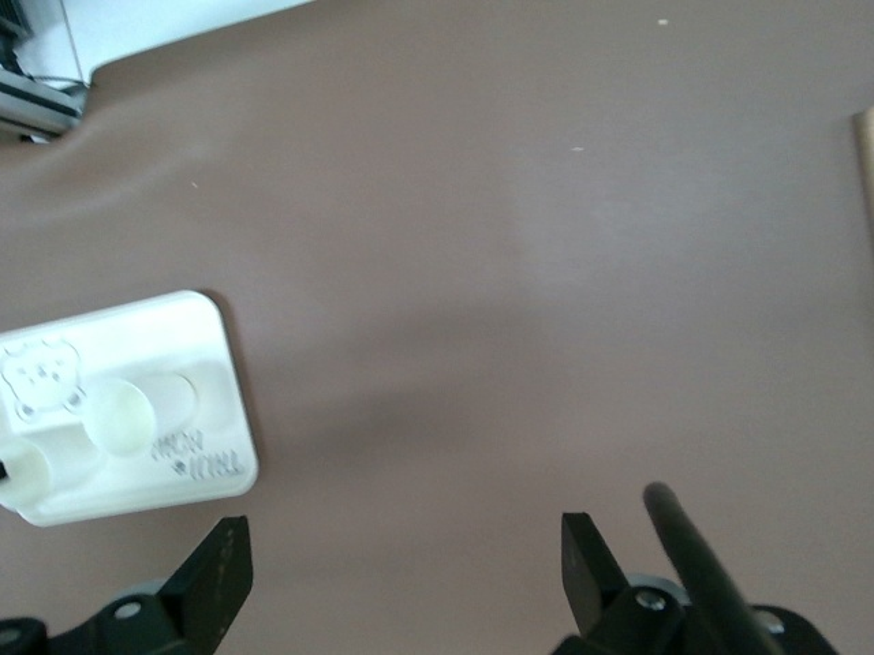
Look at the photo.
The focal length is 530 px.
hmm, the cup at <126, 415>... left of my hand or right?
In this image, the cup at <126, 415> sits on the gripper's left.
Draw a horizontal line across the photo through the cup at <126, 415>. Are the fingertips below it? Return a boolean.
True.
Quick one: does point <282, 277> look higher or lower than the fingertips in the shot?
Point <282, 277> is higher in the shot.
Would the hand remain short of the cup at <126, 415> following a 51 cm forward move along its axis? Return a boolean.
false
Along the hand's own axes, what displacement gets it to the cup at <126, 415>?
The TCP reaches the cup at <126, 415> after a tool-frame translation of 28.8 cm to the left, 6.2 cm down and 33.8 cm forward.
